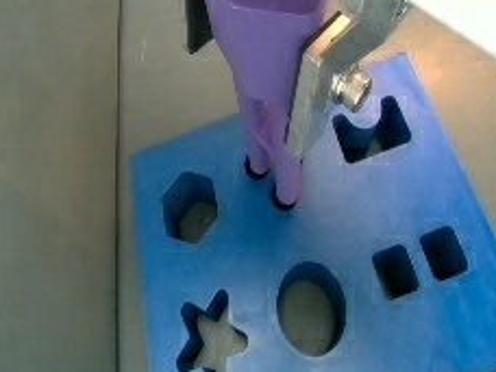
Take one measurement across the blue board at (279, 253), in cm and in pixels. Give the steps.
Actual size: about 23.2 cm
Endpoints: (140, 264), (494, 237)
Size in the image = sqrt((494 - 140)^2 + (264 - 237)^2) = 355 px
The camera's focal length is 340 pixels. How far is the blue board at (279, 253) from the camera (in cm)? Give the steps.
Depth = focal length * actual size / size in the image = 340 * 23.2 / 355 = 22.2 cm
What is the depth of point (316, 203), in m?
0.24
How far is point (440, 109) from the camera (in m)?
0.30
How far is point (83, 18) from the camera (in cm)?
34.8
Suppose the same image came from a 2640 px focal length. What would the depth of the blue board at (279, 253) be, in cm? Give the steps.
Depth = focal length * actual size / size in the image = 2640 * 23.2 / 355 = 172.5 cm
